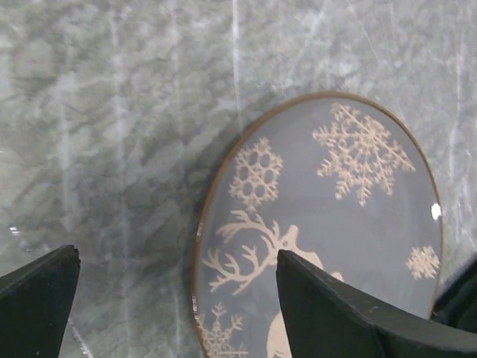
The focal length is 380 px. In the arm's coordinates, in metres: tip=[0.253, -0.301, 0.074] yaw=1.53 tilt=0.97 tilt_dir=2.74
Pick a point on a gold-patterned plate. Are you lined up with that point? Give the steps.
Gold-patterned plate: at (325, 181)
Where the gripper would land, going straight down: (130, 243)
Error right in the picture ≈ 0.129 m
Error up in the picture ≈ 0.039 m
Picture right, in the arm's axes = (cos(yaw), sin(yaw)) = (cos(1.53), sin(1.53)) = (0.041, 0.999)
Picture up, in the arm's axes = (-sin(yaw), cos(yaw)) = (-0.999, 0.041)
Move = error right * picture right + error up * picture up = 0.129 * (0.041, 0.999) + 0.039 * (-0.999, 0.041) = (-0.034, 0.130) m
Goal = tip + move = (0.253, -0.301) + (-0.034, 0.130) = (0.219, -0.171) m
Distance to move = sqrt((-0.034)^2 + 0.130^2) = 0.134 m
Lined up (within 0.02 m)? 0.134 >= 0.02, so no
